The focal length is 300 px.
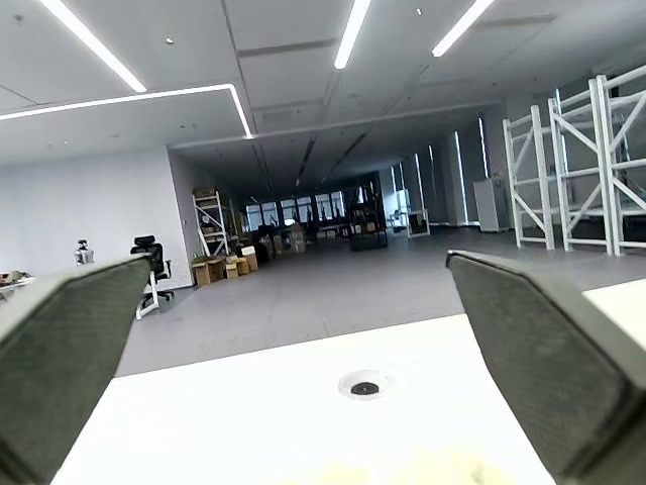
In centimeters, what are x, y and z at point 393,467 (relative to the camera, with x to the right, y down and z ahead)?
(5.5, 16.3, 23.5)

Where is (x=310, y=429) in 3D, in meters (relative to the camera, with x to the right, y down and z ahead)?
(-0.010, 0.170, 0.297)

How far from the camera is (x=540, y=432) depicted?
6.3cm

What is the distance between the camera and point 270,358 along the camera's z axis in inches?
19.30

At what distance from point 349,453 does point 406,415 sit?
0.231ft

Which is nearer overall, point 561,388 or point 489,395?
point 561,388

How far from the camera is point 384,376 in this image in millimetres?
377

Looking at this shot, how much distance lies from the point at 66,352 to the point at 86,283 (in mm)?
14

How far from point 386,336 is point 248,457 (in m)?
0.283

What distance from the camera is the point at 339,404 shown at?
0.333 m

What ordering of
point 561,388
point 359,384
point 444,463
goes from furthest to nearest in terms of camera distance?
point 359,384 → point 444,463 → point 561,388

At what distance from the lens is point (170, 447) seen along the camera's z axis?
0.993ft

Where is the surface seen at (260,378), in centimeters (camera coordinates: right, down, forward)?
(-8.4, 17.1, 42.5)

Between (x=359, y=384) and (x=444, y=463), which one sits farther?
(x=359, y=384)

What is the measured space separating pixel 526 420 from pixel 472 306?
28 mm

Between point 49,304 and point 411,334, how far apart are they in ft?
1.579

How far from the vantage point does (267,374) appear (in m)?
0.433

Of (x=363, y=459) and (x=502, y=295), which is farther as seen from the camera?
(x=363, y=459)

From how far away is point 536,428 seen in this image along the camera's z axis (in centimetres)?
6.5

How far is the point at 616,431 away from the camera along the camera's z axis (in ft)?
0.152

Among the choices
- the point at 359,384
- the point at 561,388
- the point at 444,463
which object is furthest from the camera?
the point at 359,384

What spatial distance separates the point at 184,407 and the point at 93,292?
14.84 inches

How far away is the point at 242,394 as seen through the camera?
0.387 m
